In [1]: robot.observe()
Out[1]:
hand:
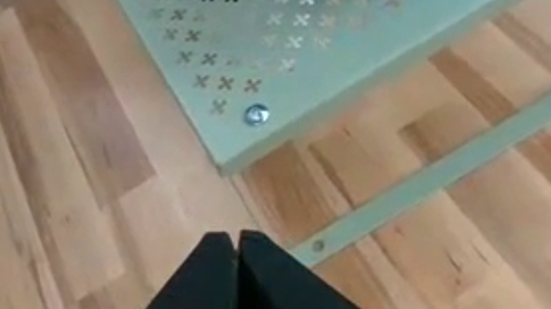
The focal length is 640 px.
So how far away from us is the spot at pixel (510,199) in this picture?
14.0 inches
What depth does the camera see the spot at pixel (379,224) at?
14.3 inches
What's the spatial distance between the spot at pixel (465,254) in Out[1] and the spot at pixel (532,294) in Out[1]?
1.4 inches
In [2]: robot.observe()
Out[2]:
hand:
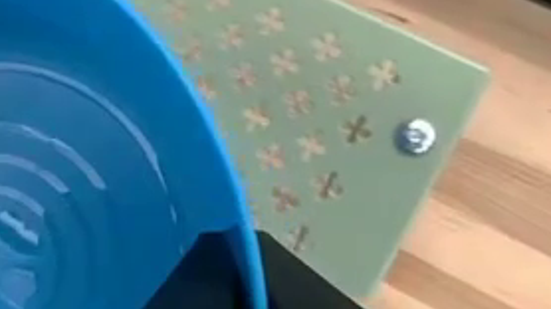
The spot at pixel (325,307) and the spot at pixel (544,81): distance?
9.9 inches
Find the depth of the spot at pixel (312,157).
6.6 inches
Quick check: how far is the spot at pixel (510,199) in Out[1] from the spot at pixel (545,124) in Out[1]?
1.9 inches
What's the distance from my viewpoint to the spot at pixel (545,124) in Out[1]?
14.6 inches
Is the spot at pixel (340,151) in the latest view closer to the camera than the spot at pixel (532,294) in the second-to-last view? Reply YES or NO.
YES
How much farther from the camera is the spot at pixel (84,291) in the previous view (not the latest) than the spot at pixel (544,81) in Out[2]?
3.2 inches
